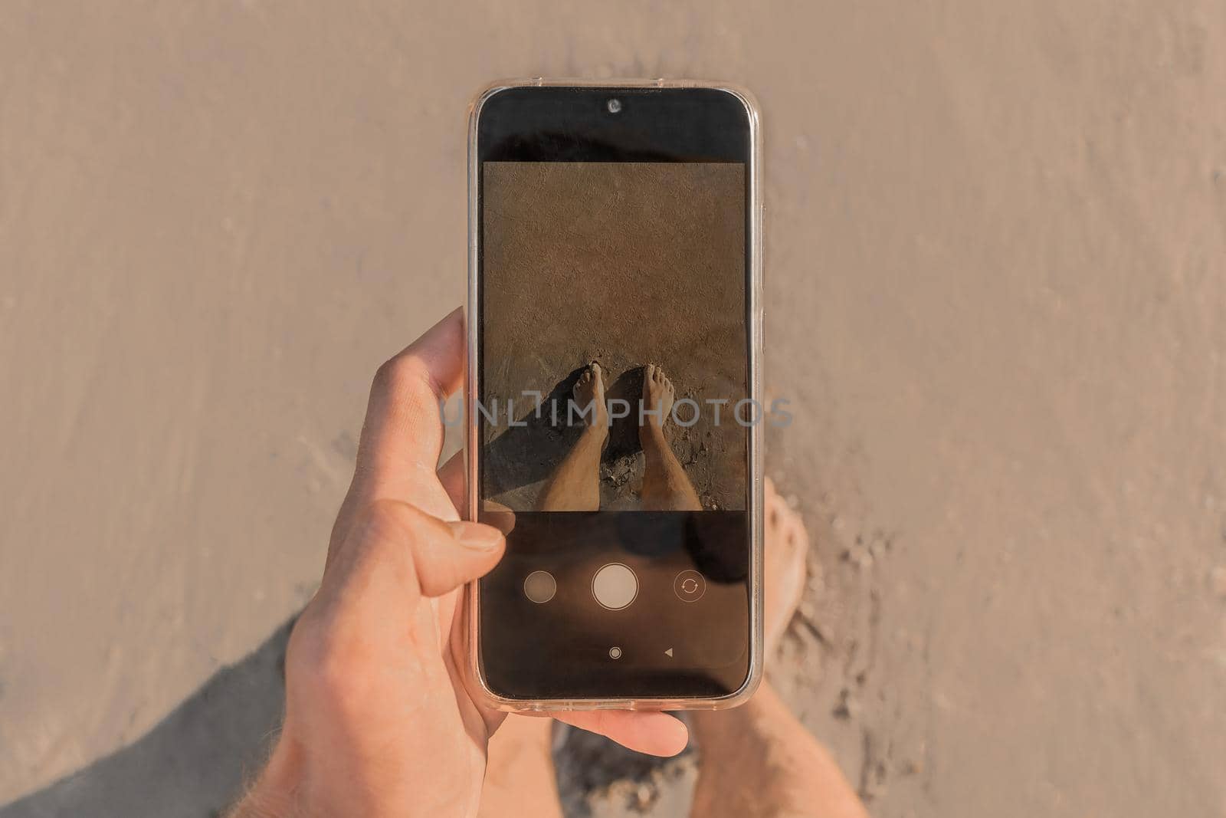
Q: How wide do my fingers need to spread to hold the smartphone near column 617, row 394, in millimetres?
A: about 75 mm
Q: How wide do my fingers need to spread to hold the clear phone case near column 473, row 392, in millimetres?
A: about 76 mm
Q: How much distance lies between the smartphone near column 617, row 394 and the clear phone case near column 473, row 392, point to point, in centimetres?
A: about 3.7 cm
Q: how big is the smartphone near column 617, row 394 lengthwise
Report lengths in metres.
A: about 0.159 m
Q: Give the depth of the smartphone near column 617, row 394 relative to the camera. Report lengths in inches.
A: about 11.1 in
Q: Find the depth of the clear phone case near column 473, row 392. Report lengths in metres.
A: about 0.283 m
